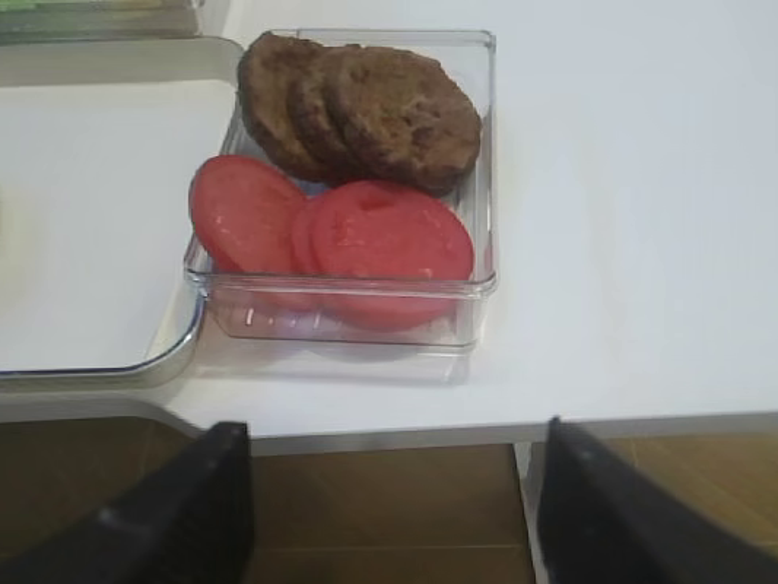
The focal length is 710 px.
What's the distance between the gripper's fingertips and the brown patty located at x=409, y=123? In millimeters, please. 284 millimetres
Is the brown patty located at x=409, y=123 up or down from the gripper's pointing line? up
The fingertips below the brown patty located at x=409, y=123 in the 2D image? yes
